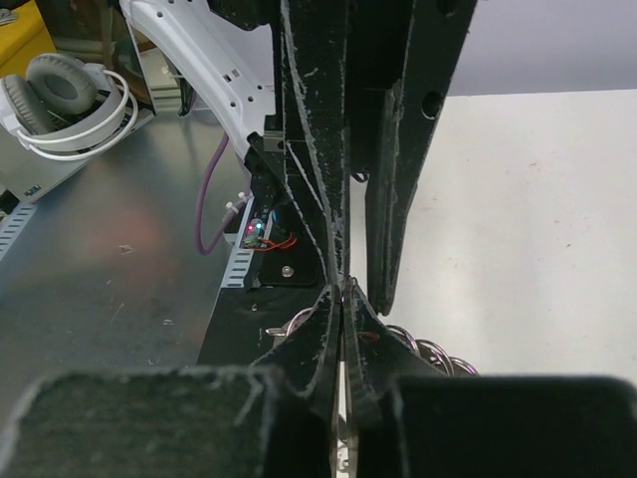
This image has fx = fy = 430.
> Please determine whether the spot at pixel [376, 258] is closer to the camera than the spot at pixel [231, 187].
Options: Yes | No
Yes
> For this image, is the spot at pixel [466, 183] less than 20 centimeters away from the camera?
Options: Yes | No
No
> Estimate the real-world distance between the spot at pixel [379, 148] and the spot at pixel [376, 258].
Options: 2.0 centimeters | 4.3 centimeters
4.3 centimeters
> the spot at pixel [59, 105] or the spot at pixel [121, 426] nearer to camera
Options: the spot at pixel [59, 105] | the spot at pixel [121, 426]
the spot at pixel [121, 426]
